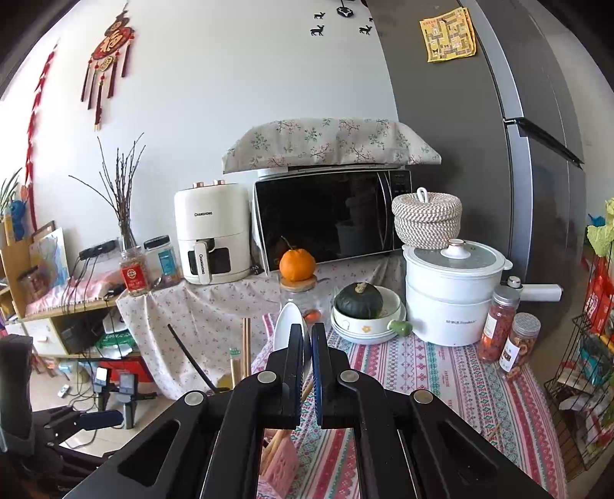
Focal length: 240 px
Suppose the picture is rotated 270 degrees clockwise. Is the basket seen at (427, 219) then in the top or bottom half? Top
Swinging the camera to the left, is the white pot seen at (463, 272) lost from view later or earlier than the middle of the current shot? Earlier
